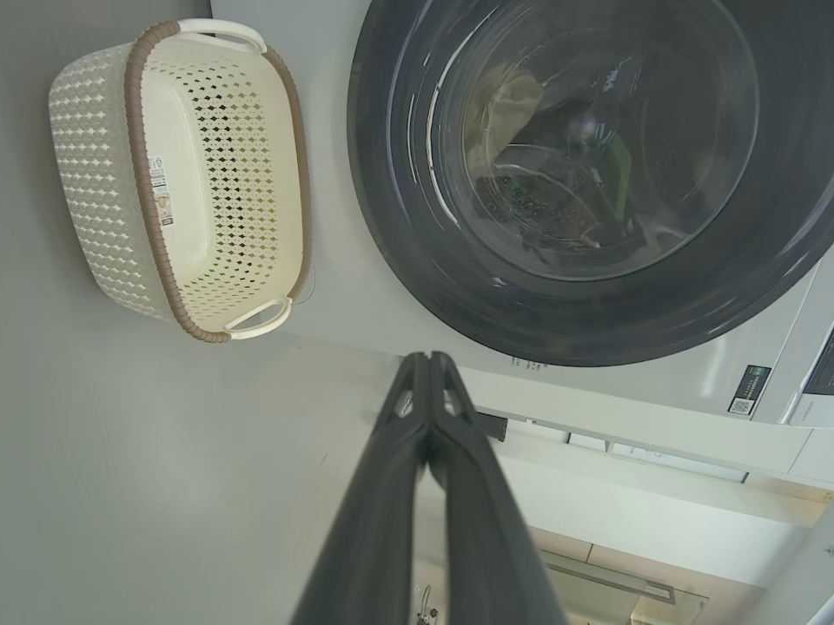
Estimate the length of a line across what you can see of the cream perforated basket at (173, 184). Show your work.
Actual span ≈ 24.7 cm
Endpoints: (67, 201), (305, 165)
Apparent span = √((305 - 67)² + (201 - 165)²) = 241 px
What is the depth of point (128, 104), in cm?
29.3
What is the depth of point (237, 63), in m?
0.433
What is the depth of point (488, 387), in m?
1.404
